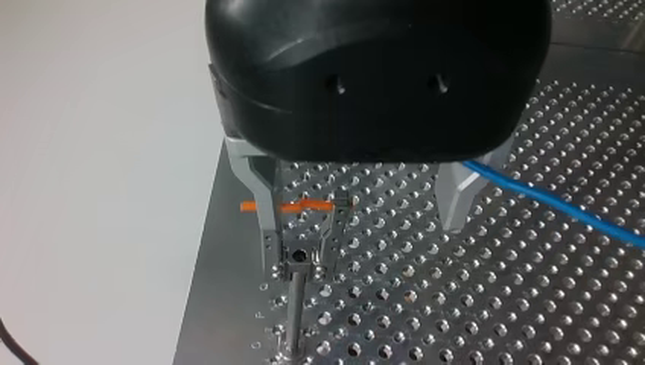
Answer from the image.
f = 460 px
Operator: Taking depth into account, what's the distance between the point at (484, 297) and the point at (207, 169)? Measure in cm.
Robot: 23.7
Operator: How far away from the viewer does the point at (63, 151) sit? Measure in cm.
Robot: 38.5
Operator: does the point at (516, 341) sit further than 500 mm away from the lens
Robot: No.
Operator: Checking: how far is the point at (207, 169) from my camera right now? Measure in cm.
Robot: 38.2
